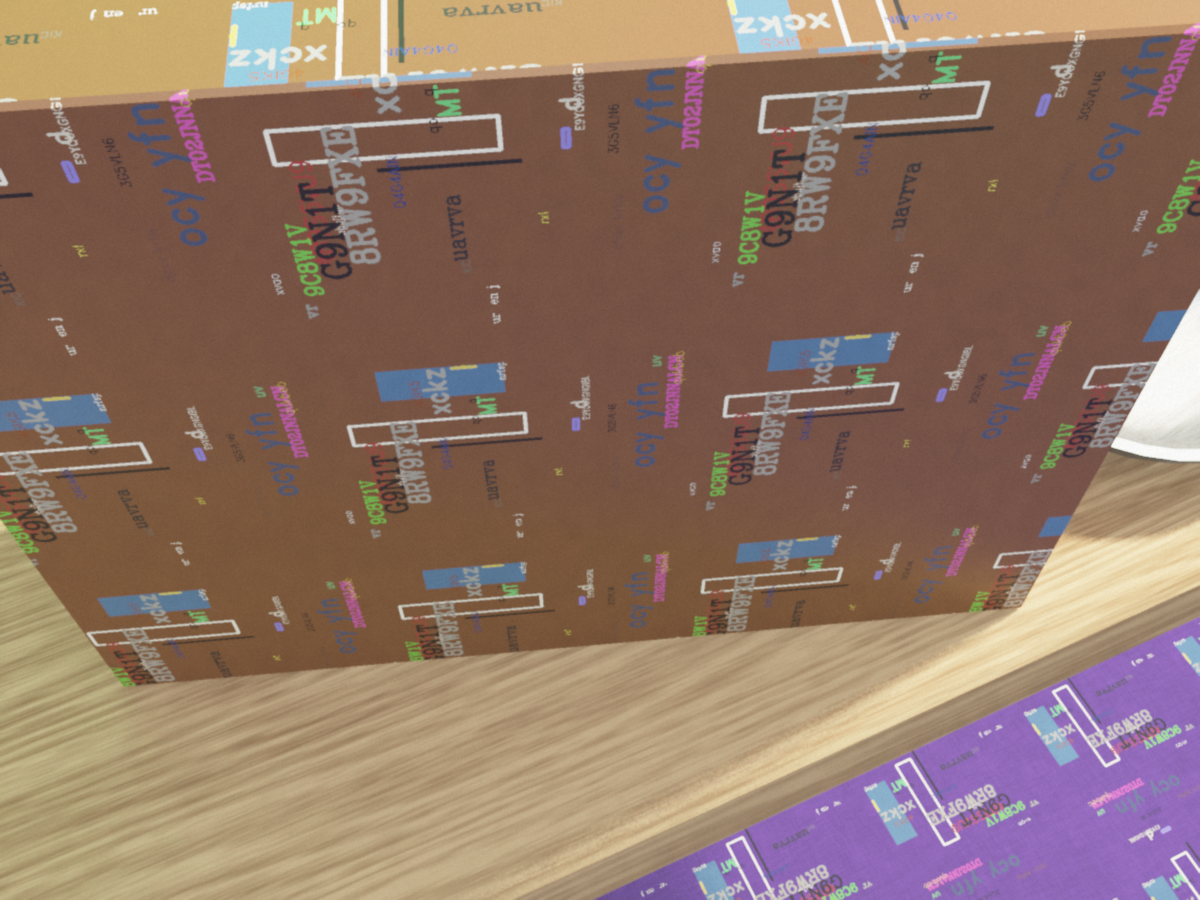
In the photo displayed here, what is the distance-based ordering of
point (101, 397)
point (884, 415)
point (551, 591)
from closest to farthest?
point (101, 397) < point (884, 415) < point (551, 591)

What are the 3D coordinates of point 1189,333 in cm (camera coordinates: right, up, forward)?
(15.4, 3.0, 33.5)

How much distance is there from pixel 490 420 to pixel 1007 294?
0.09 meters

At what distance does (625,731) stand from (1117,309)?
134 mm

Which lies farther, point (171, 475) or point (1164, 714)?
point (1164, 714)

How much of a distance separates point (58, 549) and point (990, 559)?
18.6 cm

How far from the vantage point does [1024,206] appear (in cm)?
18.5

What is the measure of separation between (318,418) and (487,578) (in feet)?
0.20

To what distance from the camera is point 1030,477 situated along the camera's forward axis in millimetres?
247

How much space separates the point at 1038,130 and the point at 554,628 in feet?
0.50

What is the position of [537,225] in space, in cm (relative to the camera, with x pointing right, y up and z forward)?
(-0.9, 3.1, 17.9)

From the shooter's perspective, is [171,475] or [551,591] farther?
[551,591]

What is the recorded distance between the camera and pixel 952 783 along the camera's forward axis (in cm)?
116.1

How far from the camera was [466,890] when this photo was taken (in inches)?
10.19

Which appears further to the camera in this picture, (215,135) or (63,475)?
(63,475)

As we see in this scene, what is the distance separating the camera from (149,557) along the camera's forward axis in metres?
0.24

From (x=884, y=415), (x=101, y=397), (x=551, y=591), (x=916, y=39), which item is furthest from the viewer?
(x=551, y=591)

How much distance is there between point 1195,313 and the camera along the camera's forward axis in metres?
0.34

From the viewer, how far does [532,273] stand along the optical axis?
187 mm

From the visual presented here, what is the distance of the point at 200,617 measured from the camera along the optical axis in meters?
0.26

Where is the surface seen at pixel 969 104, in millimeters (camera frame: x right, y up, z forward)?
(48, 45, 169)

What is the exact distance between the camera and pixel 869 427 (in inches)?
8.98
